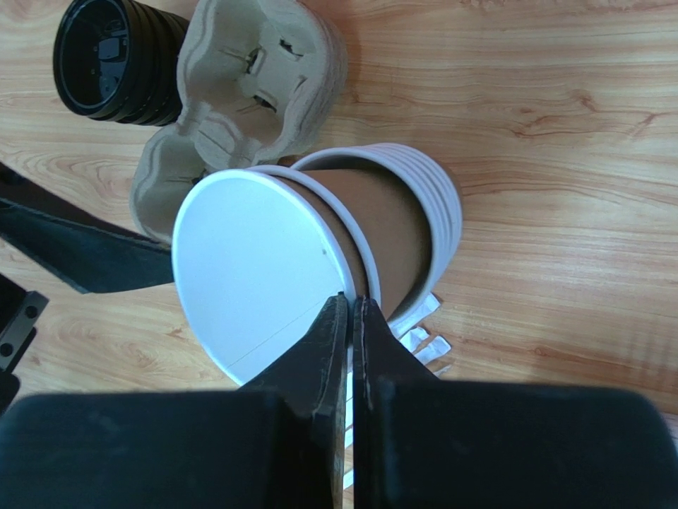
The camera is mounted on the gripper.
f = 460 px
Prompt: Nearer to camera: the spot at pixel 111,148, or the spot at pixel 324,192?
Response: spot at pixel 324,192

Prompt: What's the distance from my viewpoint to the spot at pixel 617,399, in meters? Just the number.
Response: 0.033

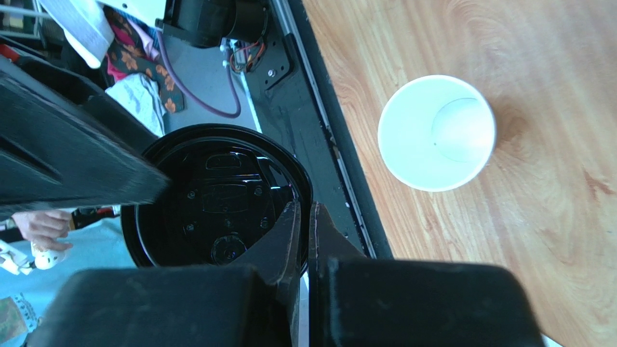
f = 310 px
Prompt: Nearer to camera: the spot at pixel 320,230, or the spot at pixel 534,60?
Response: spot at pixel 320,230

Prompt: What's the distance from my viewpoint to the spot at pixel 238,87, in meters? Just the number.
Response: 0.537

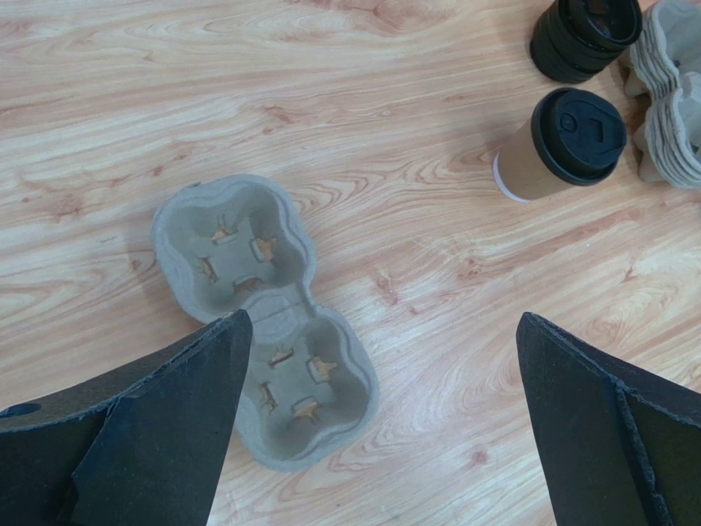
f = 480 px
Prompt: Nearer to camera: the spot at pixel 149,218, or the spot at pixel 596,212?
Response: spot at pixel 149,218

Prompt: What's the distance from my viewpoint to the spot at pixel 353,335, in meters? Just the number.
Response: 0.358

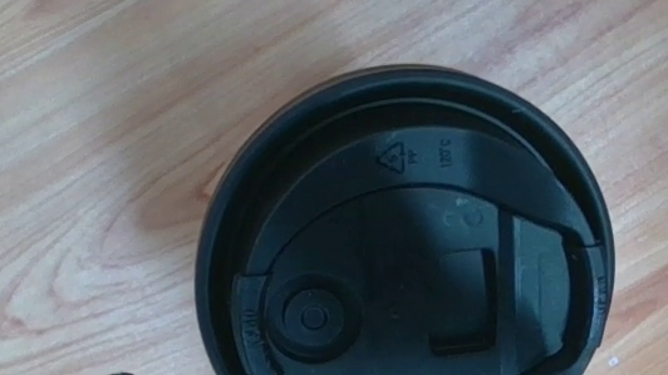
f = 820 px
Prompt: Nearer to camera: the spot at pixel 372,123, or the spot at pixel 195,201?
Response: spot at pixel 372,123

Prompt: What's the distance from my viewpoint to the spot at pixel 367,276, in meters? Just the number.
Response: 0.155

